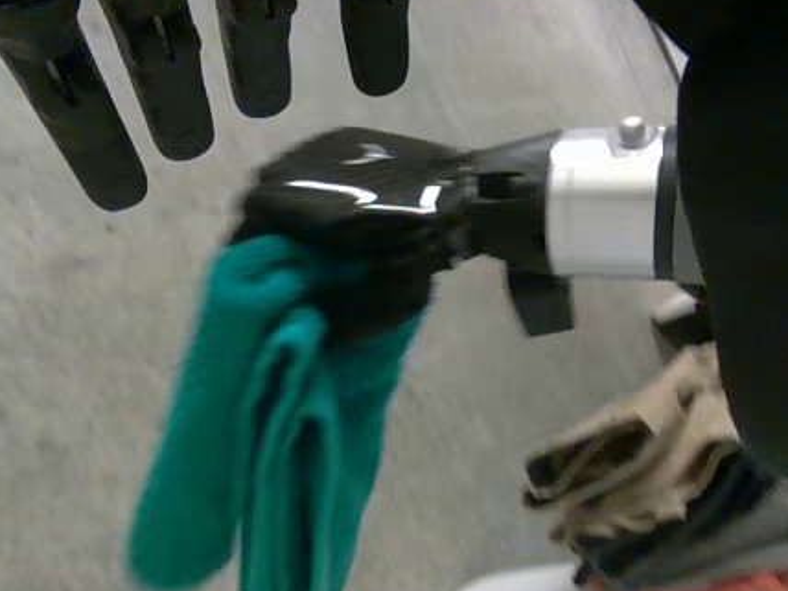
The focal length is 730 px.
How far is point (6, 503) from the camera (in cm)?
63.2
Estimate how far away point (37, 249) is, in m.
0.722
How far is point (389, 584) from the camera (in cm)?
92.0
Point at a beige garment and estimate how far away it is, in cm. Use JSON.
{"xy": [621, 440], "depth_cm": 63.4}
